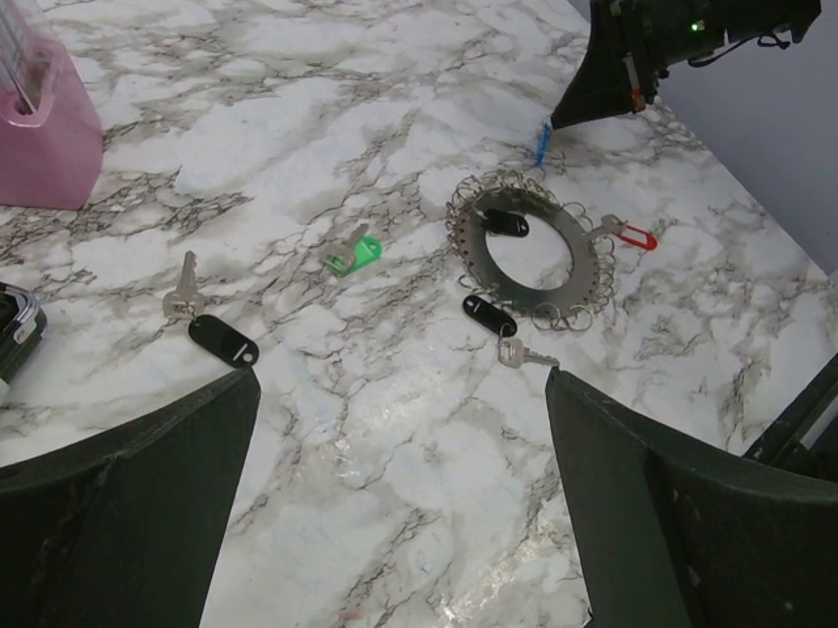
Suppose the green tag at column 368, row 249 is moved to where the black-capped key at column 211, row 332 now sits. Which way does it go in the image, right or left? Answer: left
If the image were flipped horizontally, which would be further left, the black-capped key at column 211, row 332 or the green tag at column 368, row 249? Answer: the green tag
